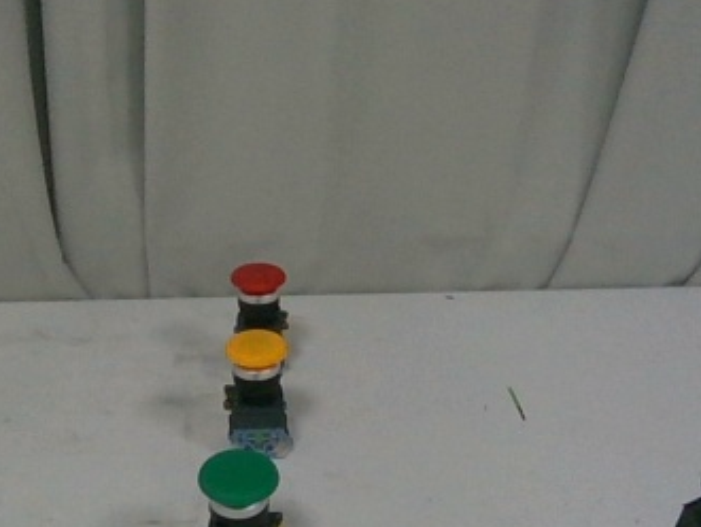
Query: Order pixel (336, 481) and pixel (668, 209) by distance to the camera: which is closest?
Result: Pixel (336, 481).
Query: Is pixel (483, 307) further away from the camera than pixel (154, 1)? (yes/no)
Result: Yes.
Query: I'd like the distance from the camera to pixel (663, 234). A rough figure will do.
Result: 0.71 metres.
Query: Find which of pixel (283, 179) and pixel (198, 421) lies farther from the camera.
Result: Pixel (283, 179).
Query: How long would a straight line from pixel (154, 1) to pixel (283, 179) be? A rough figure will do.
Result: 0.16 metres.
